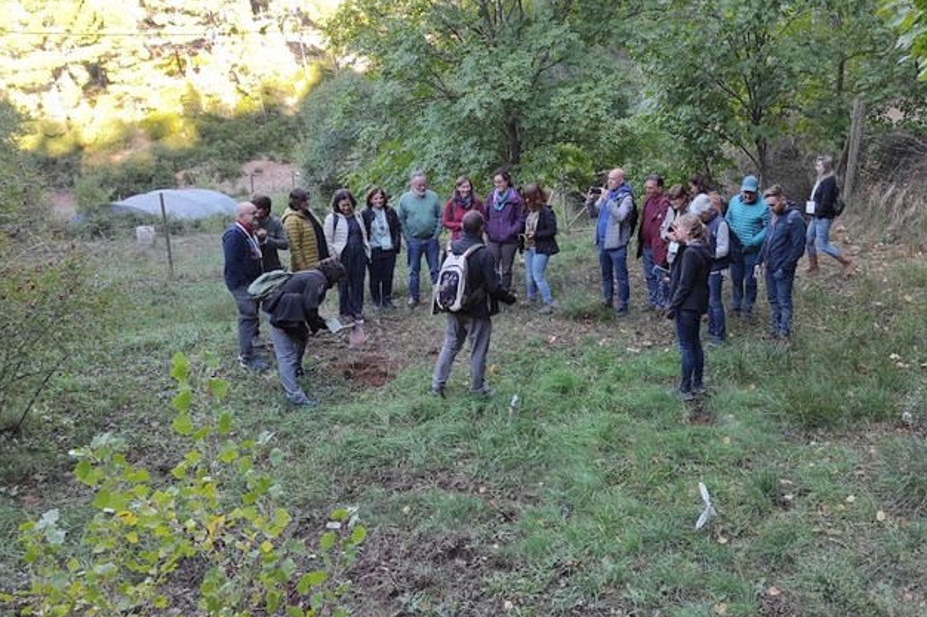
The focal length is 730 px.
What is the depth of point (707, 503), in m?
4.580
